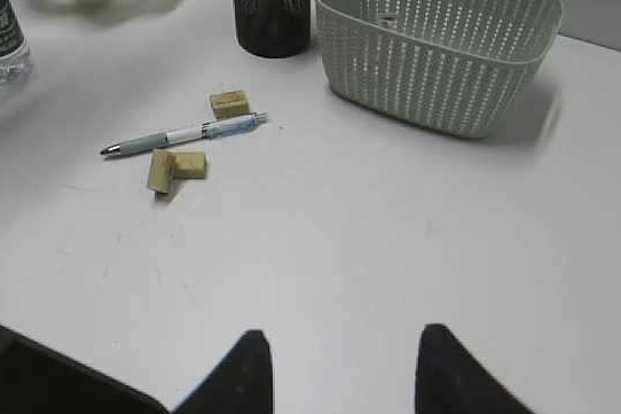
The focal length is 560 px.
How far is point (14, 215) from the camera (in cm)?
43.1
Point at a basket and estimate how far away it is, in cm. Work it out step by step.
Position in the image: (442, 59)
Endpoints: (324, 69), (539, 69)
Apparent span = 539 - 324 = 215 px
Actual span ≈ 19.1 cm
Depth = focal length * actual span / apparent span = 560 * 19.1 / 215 = 49.7 cm
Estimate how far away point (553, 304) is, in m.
0.411
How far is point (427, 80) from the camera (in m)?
0.476
